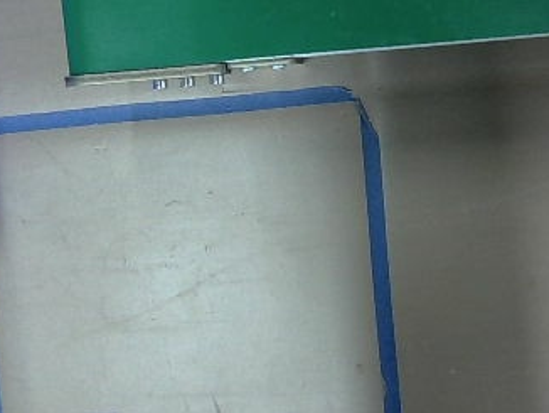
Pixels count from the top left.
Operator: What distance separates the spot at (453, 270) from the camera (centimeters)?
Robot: About 45.6 cm.
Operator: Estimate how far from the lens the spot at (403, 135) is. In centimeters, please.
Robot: About 44.5 cm.
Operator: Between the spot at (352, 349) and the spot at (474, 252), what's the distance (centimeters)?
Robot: About 9.2 cm.
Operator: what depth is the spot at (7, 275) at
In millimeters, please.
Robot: About 475 mm.
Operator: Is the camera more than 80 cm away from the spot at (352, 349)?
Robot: No.
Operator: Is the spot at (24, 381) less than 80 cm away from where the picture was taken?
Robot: Yes.
